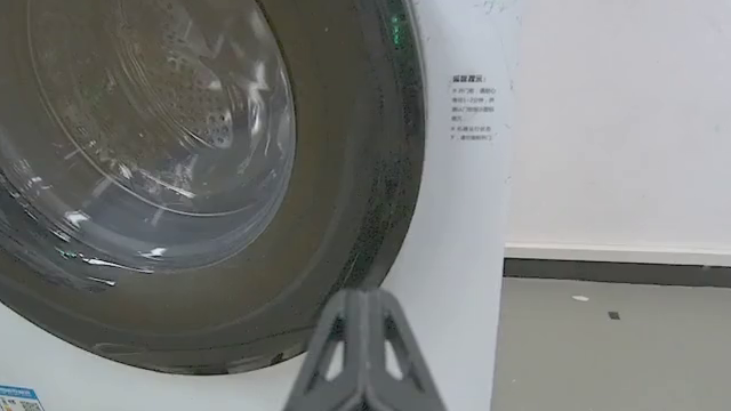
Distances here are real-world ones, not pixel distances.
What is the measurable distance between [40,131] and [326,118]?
11.80 inches

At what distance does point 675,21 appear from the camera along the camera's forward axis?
819mm

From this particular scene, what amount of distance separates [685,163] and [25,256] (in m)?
0.915

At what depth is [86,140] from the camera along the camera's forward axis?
1.701 ft

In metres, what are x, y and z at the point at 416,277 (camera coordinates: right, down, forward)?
(0.042, 0.061, 0.468)

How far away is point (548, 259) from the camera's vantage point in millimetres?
1007

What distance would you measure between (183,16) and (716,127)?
0.794 meters

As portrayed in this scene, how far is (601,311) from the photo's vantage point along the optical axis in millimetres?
944

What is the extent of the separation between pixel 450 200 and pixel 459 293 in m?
0.087

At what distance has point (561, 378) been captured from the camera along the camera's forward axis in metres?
0.801

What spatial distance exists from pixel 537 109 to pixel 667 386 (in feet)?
1.493

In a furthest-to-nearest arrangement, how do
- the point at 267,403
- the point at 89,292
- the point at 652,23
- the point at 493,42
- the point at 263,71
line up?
the point at 652,23
the point at 267,403
the point at 89,292
the point at 263,71
the point at 493,42

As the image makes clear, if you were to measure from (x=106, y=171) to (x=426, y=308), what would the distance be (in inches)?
12.79

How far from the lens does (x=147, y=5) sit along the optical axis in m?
0.444

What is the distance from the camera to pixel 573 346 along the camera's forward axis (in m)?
0.866

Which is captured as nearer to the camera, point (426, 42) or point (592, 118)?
point (426, 42)

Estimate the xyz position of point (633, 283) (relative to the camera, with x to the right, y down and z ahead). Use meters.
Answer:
(0.481, 0.141, 1.006)

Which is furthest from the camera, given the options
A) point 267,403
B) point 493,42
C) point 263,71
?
point 267,403

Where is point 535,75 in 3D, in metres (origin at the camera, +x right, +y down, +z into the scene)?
(0.255, -0.194, 0.883)

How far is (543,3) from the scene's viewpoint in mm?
841

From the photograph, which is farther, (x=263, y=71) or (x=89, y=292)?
(x=89, y=292)

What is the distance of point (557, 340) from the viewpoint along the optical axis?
87.9cm

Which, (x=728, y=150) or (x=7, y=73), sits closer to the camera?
(x=7, y=73)
